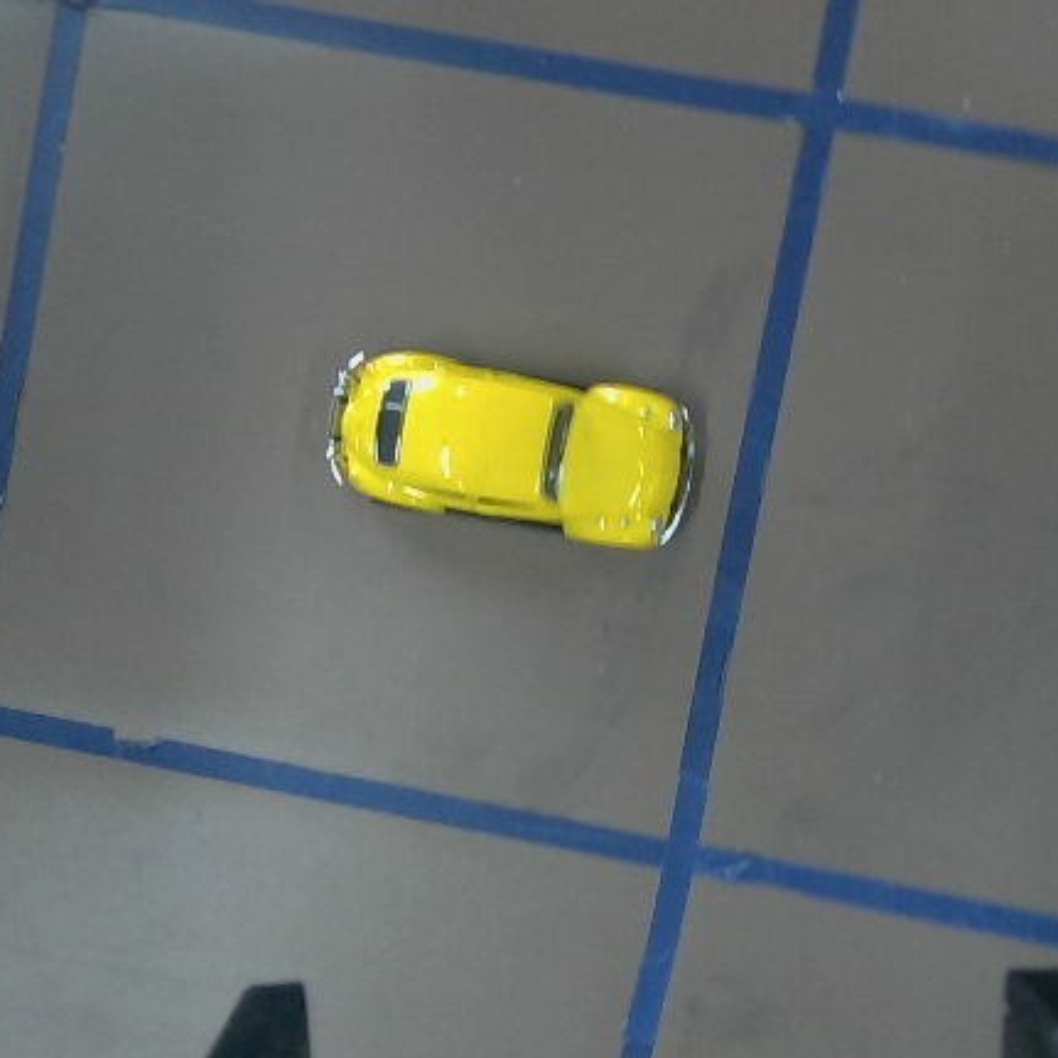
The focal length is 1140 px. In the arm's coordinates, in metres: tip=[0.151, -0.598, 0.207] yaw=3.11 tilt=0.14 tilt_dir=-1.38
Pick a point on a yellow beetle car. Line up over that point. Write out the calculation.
Yellow beetle car: at (430, 430)
Where the gripper would land: (625, 782)
Offset right in the picture ≈ -0.056 m
Offset up in the picture ≈ 0.110 m
Picture right, in the arm's axes = (cos(yaw), sin(yaw)) = (cos(3.11), sin(3.11)) = (-1.000, 0.032)
Picture up, in the arm's axes = (-sin(yaw), cos(yaw)) = (-0.032, -1.000)
Move = offset right * picture right + offset up * picture up = -0.056 * (-1.000, 0.032) + 0.110 * (-0.032, -1.000) = (0.052, -0.112) m
New position = tip + move = (0.151, -0.598) + (0.052, -0.112) = (0.203, -0.710) m
Distance to move = sqrt(0.052^2 + (-0.112)^2) = 0.123 m
Lined up to begin with (within 0.02 m)? 0.123 >= 0.02, so no
